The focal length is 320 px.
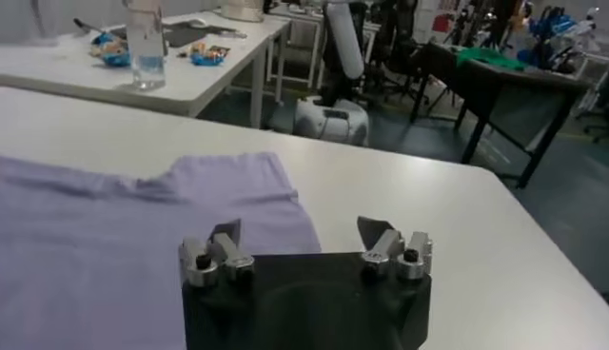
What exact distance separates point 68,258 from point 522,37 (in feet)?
22.52

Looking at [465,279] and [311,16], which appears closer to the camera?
[465,279]

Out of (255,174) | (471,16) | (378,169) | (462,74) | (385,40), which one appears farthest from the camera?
(471,16)

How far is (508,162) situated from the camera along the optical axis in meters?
2.65

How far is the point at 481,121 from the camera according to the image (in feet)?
6.64

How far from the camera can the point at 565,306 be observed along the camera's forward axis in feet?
1.09

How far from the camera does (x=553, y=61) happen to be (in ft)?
18.11

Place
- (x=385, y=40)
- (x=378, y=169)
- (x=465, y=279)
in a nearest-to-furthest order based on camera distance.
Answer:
(x=465, y=279) → (x=378, y=169) → (x=385, y=40)

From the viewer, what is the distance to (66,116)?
537 mm

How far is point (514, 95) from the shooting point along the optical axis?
225.6cm

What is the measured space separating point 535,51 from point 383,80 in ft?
10.59

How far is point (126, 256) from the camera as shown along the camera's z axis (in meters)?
0.31

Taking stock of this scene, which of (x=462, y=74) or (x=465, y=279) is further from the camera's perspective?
(x=462, y=74)

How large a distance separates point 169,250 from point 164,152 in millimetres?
213

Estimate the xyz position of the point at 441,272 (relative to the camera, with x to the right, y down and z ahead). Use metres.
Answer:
(0.148, 0.104, 0.349)

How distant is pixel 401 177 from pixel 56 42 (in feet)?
3.42

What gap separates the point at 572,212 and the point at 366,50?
249.3 centimetres

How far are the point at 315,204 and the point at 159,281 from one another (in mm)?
210

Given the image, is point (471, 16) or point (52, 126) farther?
point (471, 16)

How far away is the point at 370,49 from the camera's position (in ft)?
11.85

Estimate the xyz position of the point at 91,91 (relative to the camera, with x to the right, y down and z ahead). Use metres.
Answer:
(-0.463, -0.186, 0.671)

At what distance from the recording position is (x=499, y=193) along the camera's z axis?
522 mm

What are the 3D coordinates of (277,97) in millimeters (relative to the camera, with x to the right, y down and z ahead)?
(-305, -810, 3156)
